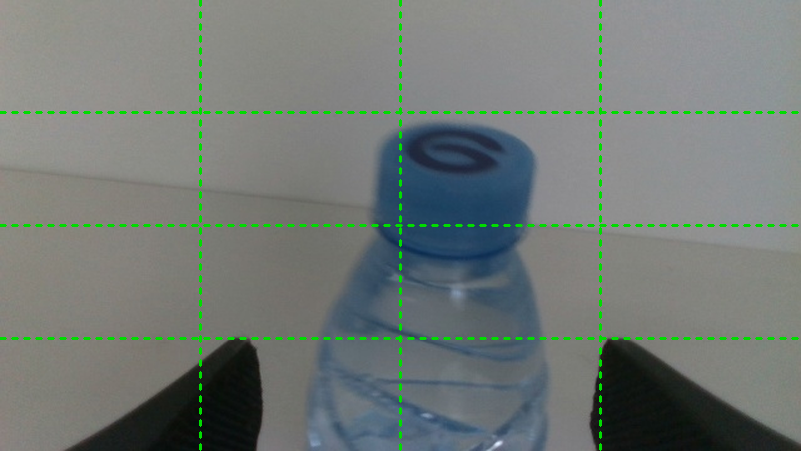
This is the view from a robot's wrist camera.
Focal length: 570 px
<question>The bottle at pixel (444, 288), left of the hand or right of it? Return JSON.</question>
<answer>{"answer": "right"}</answer>
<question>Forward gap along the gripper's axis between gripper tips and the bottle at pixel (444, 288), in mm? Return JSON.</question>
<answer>{"answer_mm": 193}</answer>
